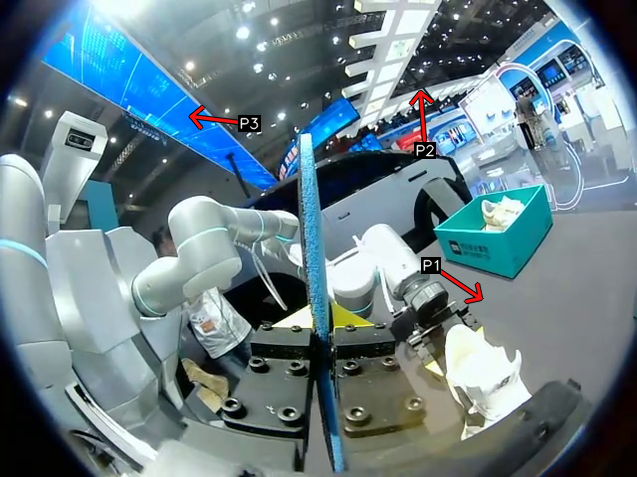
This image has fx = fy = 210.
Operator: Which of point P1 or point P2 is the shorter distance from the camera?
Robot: Point P1.
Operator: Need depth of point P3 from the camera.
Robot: Approximately 14.1 feet.
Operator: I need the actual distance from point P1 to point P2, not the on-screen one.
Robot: Approximately 28.8 feet.
